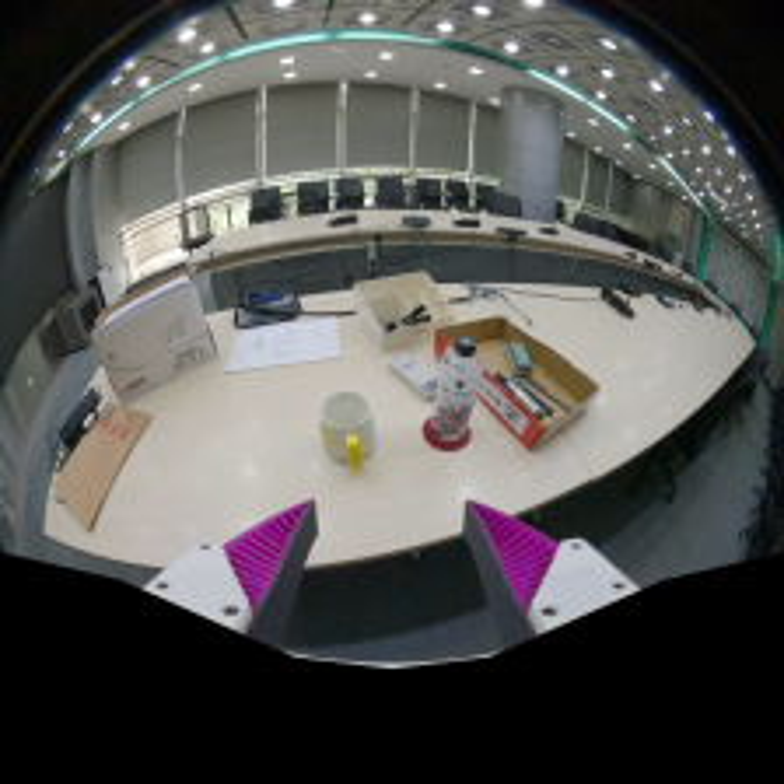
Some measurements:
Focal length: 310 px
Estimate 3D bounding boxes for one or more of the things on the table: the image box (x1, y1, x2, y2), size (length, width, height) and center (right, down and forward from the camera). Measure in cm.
- white and yellow mug: [318, 392, 374, 472]; [12.9, 8.1, 8.5]; [-7.2, 7.3, 49.2] cm

